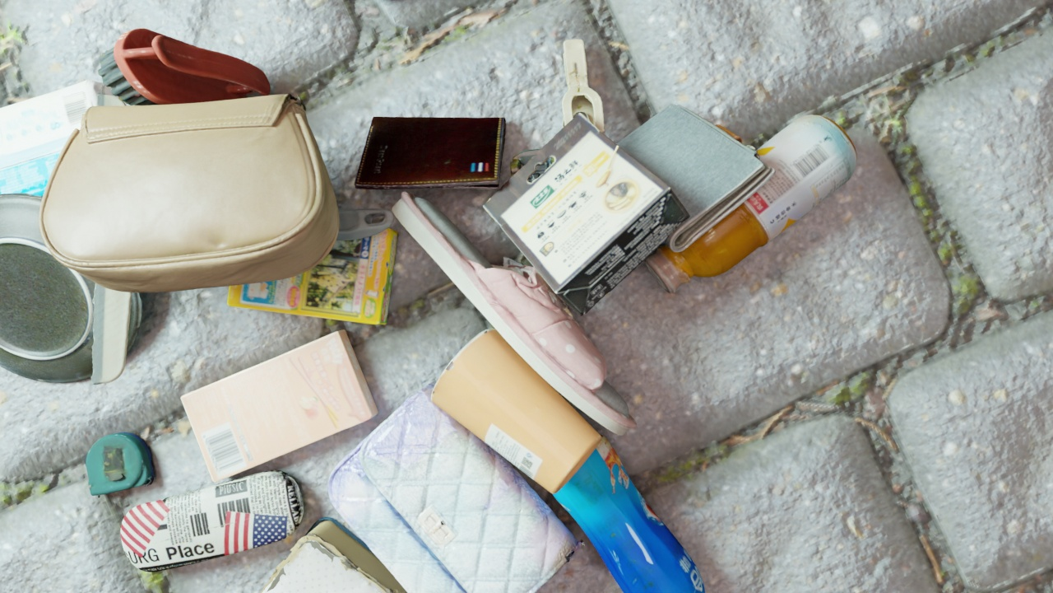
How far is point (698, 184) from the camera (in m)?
0.608
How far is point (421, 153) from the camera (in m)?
0.642
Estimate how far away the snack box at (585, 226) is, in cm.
59.6
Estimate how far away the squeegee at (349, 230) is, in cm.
64.3
